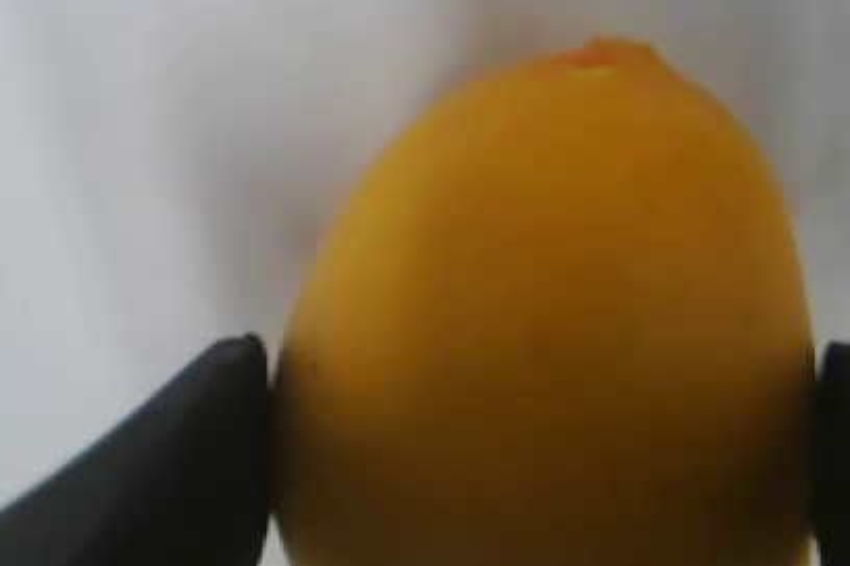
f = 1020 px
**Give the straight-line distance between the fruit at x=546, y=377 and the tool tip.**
About 24 mm

